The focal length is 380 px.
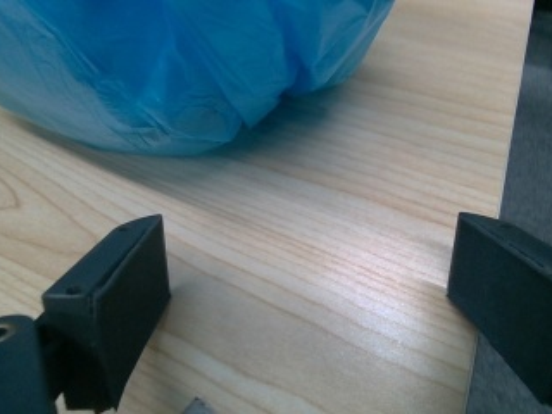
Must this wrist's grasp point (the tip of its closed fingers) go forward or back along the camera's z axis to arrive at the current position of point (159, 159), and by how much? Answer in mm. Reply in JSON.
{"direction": "forward", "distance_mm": 28}

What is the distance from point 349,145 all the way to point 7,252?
122mm

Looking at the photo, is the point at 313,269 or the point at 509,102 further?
the point at 509,102

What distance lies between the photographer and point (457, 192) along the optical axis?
0.426ft

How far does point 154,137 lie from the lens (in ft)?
0.396

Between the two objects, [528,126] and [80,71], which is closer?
[80,71]

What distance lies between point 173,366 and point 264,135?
0.304 ft

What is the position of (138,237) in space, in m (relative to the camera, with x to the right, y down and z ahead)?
(-0.028, 0.006, 0.077)

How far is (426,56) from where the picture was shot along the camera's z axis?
19.5cm

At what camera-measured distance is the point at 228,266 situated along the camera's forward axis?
0.360ft

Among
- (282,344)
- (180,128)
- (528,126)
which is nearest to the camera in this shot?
(282,344)

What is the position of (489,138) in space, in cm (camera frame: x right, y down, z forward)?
(8.5, -2.7, 14.9)

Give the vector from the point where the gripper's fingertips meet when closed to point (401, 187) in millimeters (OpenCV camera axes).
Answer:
(36, -15, 19)

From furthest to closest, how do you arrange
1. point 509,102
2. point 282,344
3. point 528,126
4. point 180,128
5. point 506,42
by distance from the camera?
point 528,126 > point 506,42 > point 509,102 > point 180,128 > point 282,344

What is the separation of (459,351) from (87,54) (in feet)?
0.397

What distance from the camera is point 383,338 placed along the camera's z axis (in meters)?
0.095

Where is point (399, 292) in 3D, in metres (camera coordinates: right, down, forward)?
(0.034, 0.024, 0.104)

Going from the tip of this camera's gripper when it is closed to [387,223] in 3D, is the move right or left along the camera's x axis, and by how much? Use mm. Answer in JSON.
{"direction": "right", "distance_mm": 28}

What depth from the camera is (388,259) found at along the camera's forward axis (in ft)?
0.365

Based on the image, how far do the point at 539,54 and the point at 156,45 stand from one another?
1.862 metres

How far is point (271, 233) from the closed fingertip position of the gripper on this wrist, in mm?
11

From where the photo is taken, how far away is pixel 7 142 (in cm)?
14.9

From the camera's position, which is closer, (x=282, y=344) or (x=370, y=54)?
(x=282, y=344)

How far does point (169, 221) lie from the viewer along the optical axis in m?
0.121

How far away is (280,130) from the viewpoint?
6.02 inches

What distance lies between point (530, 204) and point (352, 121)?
1026 mm
